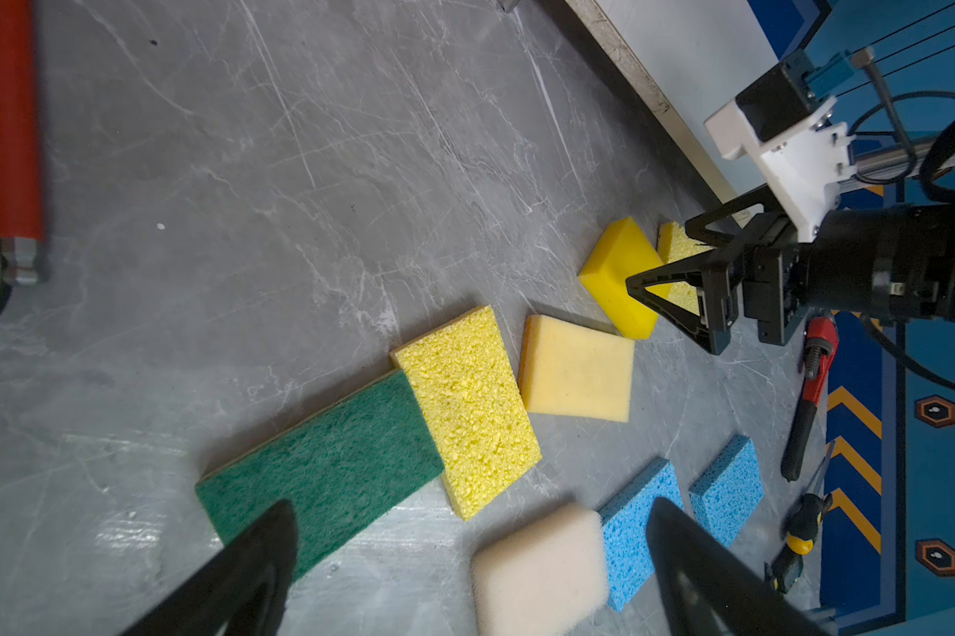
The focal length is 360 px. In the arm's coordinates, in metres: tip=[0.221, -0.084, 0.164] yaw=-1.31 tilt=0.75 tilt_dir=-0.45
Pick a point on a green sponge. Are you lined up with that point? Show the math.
Green sponge: at (316, 461)
Going straight down, the gripper lands at: (358, 425)
Offset right in the image ≈ -0.021 m
Offset up in the image ≈ -0.016 m
Image right, in the arm's axes = (cos(yaw), sin(yaw)) = (cos(-1.31), sin(-1.31)) = (0.258, -0.966)
Image up, in the arm's axes = (-sin(yaw), cos(yaw)) = (0.966, 0.258)
Move = offset right × image right + offset up × image up = -0.021 × (0.258, -0.966) + (-0.016) × (0.966, 0.258) = (-0.021, 0.016) m
New position = tip + move = (0.221, -0.084) + (-0.021, 0.016) = (0.200, -0.068) m
Distance to move = √((-0.021)² + 0.016²) = 0.026 m
Lined up (within 0.02 m)? 0.026 ≥ 0.02, so no
